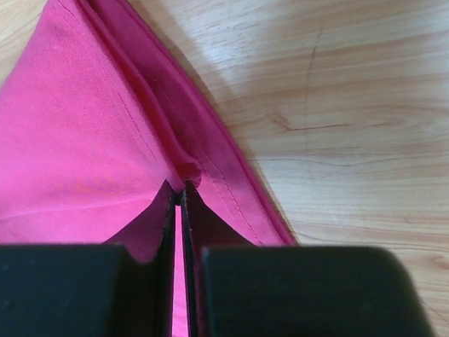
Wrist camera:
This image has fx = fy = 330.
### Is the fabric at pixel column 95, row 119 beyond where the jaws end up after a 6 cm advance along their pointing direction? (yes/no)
no

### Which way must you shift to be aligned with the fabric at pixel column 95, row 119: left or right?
left

